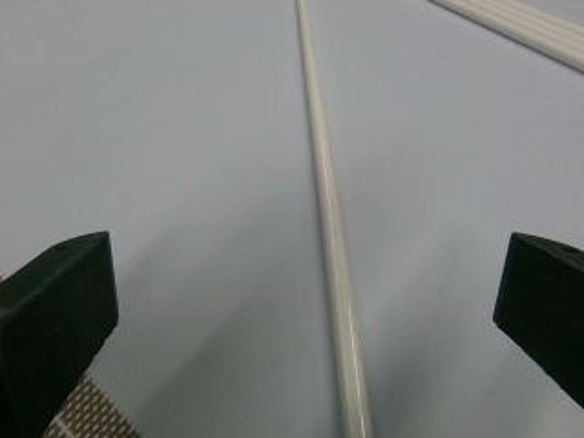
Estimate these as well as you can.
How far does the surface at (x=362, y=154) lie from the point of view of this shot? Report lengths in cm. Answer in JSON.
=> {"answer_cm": 16.2}
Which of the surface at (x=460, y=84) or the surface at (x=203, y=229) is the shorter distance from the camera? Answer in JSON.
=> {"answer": "surface at (x=203, y=229)"}
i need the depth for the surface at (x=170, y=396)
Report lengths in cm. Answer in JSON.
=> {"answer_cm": 11.3}
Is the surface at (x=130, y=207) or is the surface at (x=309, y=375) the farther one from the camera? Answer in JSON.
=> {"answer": "surface at (x=130, y=207)"}
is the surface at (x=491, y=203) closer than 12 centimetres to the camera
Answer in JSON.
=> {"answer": false}
